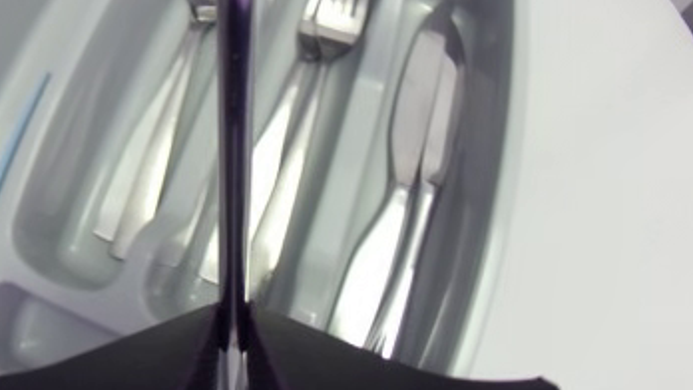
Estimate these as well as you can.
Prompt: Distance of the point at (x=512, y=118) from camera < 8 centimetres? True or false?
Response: false

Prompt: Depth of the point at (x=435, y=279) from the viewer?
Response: approx. 20.4 centimetres

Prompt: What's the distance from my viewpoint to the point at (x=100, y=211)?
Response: approx. 19.7 centimetres

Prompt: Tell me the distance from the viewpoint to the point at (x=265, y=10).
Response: approx. 20.9 centimetres

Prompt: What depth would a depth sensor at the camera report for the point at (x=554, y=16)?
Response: approx. 27.8 centimetres

